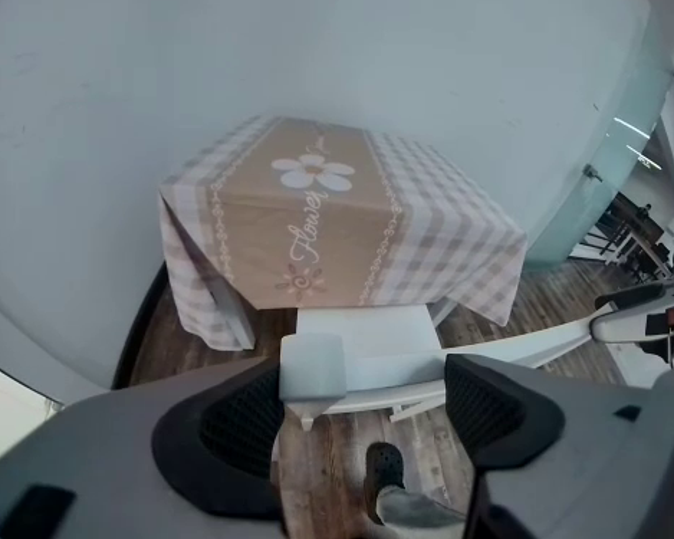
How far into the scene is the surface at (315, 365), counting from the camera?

8.5cm

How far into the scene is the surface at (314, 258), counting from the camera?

43.7cm

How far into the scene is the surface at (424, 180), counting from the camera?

49.4cm

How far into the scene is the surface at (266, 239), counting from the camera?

39.8cm

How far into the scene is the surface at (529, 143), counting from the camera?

81.2cm

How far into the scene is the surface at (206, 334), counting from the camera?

56.8cm

